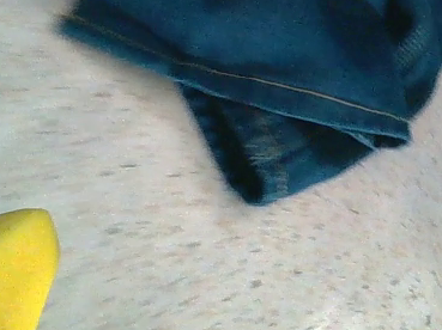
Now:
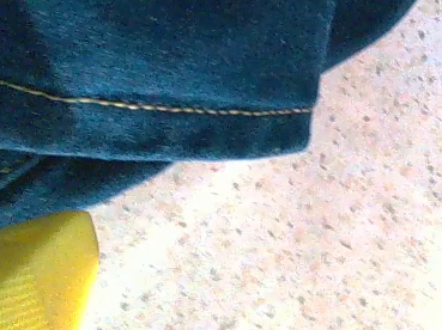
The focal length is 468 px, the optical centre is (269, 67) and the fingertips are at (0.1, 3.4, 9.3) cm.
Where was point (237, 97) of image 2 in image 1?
[378, 105]
